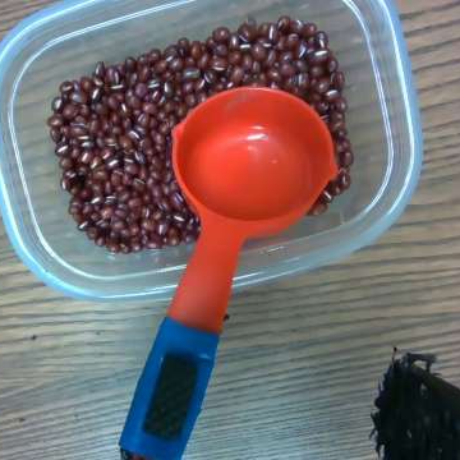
Measured left/right from the fingertips, the orange scoop at <251, 159> sits 3.0 cm right.
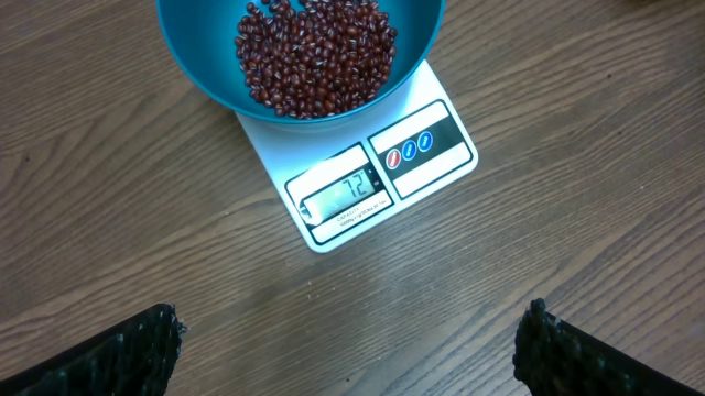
Measured left/right from the fingertips, the scale at <375, 187> sits 1.6 cm right.
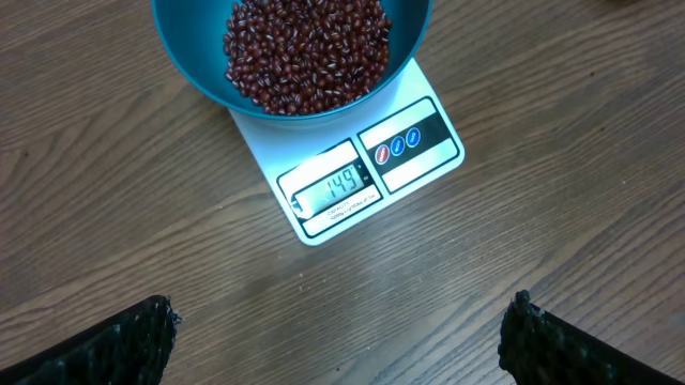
Measured left/right from the fingertips, the blue bowl at <183, 54> sits 9.7 cm left.
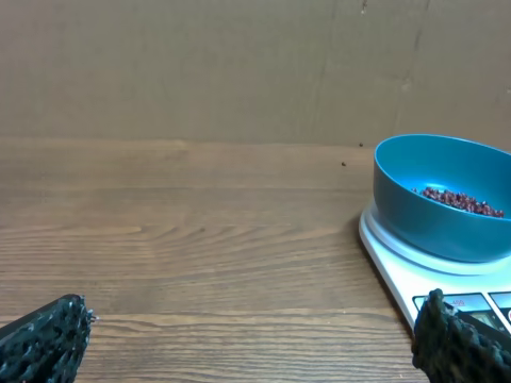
Measured left/right from the fingertips, the white scale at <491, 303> sits 20.2 cm right.
